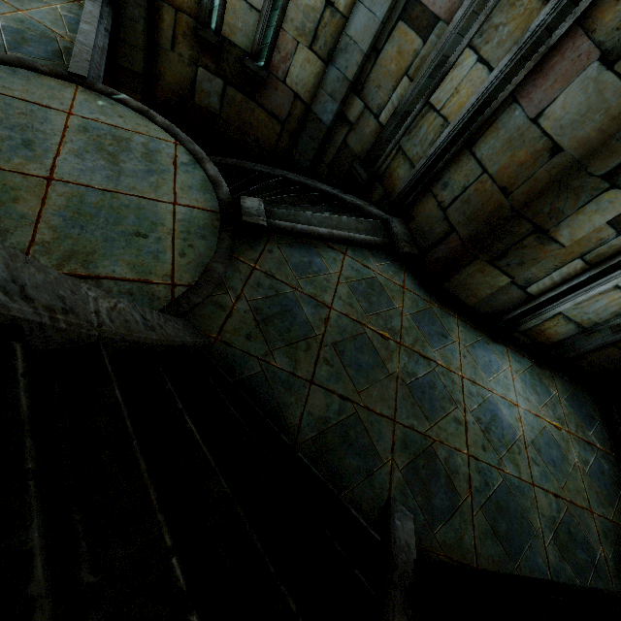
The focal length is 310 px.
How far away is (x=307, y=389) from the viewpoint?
281 cm

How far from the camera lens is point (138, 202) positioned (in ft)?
9.95

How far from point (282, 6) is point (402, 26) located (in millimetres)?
1928

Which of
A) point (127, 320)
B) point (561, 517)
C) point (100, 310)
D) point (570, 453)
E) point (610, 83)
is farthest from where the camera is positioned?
point (570, 453)

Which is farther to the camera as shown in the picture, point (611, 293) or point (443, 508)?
point (611, 293)

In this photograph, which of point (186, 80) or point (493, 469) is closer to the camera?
point (493, 469)

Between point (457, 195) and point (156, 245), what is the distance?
11.6ft

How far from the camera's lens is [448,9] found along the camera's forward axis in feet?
12.2

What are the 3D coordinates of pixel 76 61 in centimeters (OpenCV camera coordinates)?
(-267, -284, 354)

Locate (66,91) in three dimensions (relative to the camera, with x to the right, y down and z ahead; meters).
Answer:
(-2.63, -2.36, 3.35)

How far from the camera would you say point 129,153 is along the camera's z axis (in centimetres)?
329

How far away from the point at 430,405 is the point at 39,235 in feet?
12.9

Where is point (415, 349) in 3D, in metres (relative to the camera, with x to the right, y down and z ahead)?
(1.26, 0.47, 3.71)

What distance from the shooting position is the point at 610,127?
105 inches

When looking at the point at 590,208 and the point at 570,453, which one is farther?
the point at 570,453

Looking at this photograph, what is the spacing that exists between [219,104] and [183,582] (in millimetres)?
7124

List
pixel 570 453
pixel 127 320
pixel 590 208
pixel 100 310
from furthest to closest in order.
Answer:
1. pixel 570 453
2. pixel 590 208
3. pixel 127 320
4. pixel 100 310

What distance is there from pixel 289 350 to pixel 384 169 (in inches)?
139

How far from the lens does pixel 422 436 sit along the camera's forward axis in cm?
311

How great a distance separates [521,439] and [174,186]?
494cm

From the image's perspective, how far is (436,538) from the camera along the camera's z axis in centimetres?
264

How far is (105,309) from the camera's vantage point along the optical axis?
147cm

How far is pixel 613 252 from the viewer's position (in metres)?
3.30
